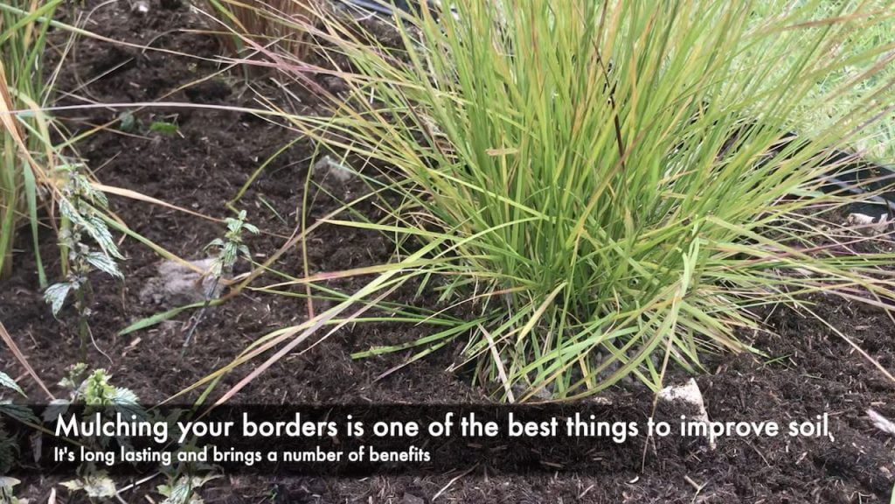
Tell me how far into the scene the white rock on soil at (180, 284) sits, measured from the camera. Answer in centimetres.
94.9
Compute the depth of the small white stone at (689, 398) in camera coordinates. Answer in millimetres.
845
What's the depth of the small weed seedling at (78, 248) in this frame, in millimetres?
818
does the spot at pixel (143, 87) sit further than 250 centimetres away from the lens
no
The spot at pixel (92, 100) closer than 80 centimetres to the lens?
no
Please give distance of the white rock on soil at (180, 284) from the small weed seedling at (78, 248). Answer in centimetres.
14.5
